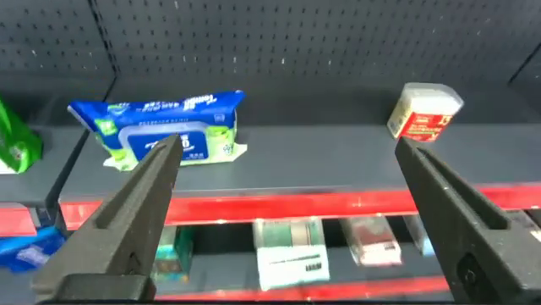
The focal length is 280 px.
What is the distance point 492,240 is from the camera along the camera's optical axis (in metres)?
0.075

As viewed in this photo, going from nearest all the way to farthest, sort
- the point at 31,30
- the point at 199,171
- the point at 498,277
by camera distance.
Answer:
the point at 498,277
the point at 199,171
the point at 31,30

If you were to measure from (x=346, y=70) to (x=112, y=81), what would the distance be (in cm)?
49.3

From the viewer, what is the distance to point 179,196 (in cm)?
37.9

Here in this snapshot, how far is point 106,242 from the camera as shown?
0.073 meters

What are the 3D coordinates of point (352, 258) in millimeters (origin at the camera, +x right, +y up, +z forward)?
(228, -280, 754)

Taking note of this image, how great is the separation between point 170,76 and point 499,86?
74.6cm

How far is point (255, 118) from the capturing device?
0.502 metres

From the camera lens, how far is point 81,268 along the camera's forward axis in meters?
0.066

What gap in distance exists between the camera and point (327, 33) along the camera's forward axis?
55.6cm

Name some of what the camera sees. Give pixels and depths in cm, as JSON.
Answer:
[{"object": "blue-green wipes pack", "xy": [161, 127], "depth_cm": 35.0}]

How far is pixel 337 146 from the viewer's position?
46.3 cm

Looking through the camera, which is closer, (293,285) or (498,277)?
(498,277)

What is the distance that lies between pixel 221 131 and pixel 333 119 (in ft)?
0.765

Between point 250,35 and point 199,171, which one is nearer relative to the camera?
point 199,171

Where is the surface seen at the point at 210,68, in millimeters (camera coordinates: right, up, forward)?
(-123, 184, 580)

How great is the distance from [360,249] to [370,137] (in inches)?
15.34

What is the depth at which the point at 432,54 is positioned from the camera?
0.606m
